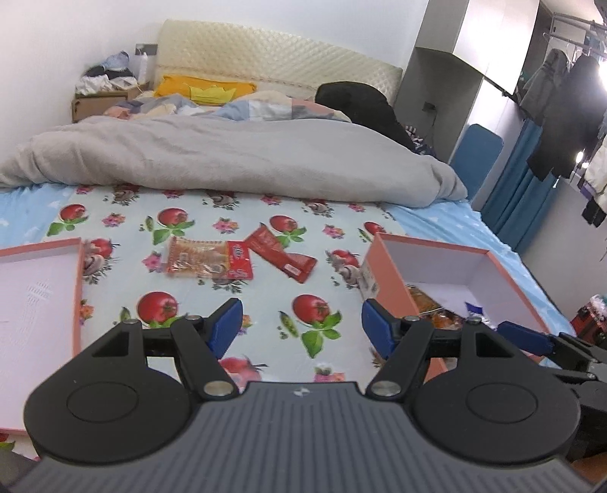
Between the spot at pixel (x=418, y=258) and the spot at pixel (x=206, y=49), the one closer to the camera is the spot at pixel (x=418, y=258).
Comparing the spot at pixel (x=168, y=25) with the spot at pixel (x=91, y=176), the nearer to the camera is the spot at pixel (x=91, y=176).
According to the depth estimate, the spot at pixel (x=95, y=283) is 38 cm from the camera.
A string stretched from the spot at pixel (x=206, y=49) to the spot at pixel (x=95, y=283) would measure 180 cm.
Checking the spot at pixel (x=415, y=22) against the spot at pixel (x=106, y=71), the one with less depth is the spot at pixel (x=106, y=71).
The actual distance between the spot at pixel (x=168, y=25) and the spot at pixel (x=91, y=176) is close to 157 cm.
